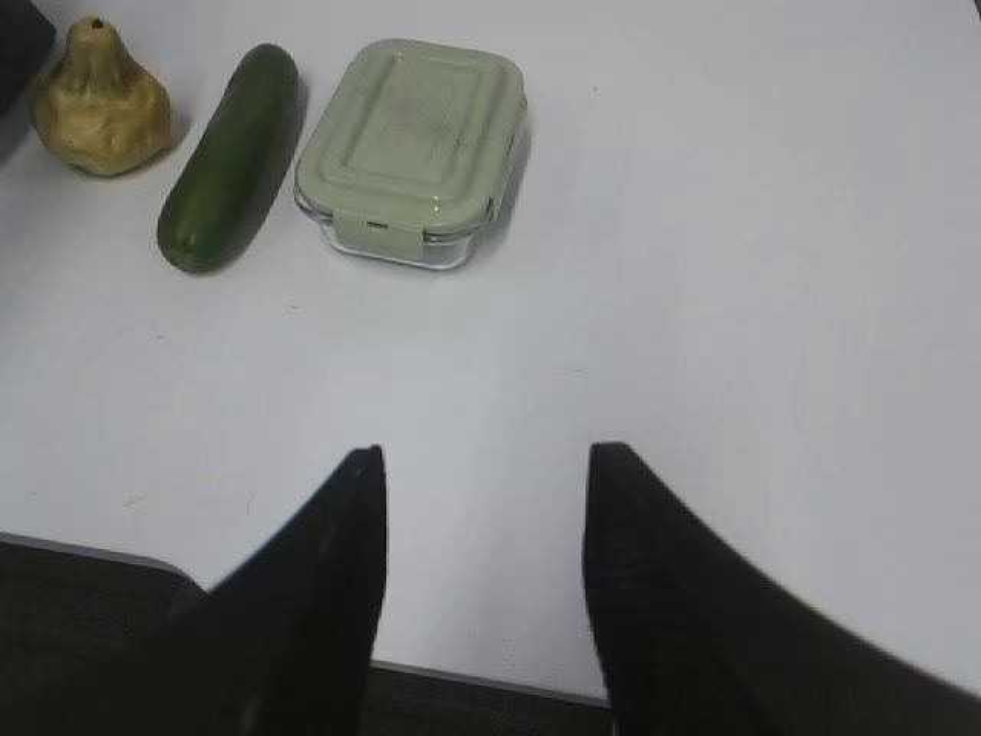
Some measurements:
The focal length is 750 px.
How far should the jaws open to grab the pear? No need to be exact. Approx. 7 centimeters.
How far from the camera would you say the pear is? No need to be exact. Approx. 41 centimeters.
